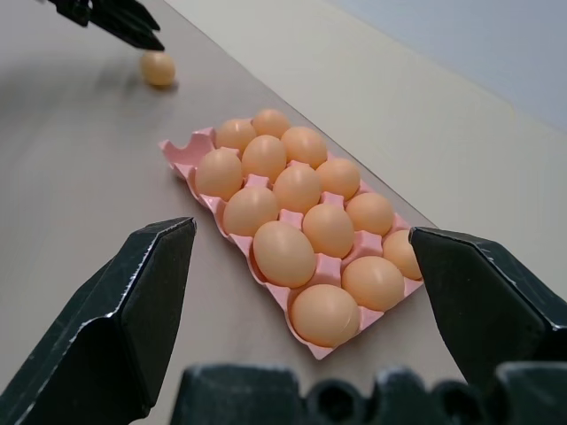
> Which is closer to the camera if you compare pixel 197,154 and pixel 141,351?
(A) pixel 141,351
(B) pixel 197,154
A
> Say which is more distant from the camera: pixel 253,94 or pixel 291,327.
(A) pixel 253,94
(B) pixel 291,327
A
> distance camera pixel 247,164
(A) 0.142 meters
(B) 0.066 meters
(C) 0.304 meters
C
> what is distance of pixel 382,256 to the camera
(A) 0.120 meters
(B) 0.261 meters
B
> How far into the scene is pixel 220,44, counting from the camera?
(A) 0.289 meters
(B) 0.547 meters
B
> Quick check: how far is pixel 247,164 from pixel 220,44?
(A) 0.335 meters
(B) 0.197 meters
A
